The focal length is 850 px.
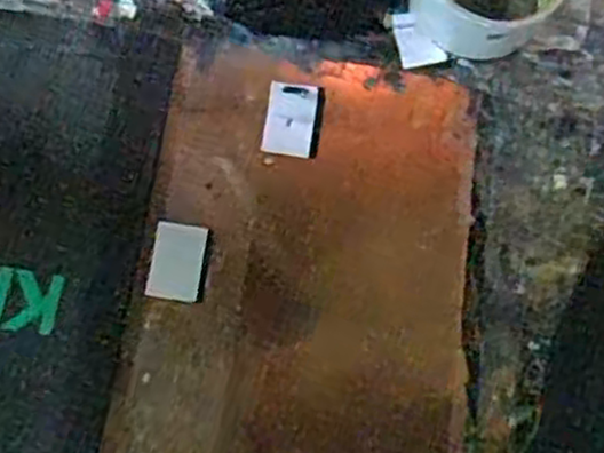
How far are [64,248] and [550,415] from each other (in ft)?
0.853

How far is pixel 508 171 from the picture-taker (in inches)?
18.68

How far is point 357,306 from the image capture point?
1.502 ft

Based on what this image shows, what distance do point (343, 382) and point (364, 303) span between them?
0.042 m

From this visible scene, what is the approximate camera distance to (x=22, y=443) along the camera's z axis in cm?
42.9

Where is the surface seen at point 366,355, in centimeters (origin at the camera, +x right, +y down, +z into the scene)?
(3.4, 6.5, 45.2)

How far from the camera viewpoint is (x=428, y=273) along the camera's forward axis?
46.2 cm

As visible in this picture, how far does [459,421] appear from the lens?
0.442 meters

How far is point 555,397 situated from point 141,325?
21.1 centimetres

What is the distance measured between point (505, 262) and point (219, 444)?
176mm

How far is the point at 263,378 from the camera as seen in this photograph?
0.446m

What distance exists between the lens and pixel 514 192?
471mm

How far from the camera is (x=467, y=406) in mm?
444

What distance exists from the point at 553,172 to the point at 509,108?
0.143ft

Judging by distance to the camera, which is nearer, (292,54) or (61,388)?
(61,388)

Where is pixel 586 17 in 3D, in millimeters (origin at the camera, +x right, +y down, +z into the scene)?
(168, -123, 489)

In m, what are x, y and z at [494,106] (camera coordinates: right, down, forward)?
(0.111, -0.069, 0.481)

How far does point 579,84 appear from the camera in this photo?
485 millimetres

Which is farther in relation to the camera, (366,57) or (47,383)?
(366,57)

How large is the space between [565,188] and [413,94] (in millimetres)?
98
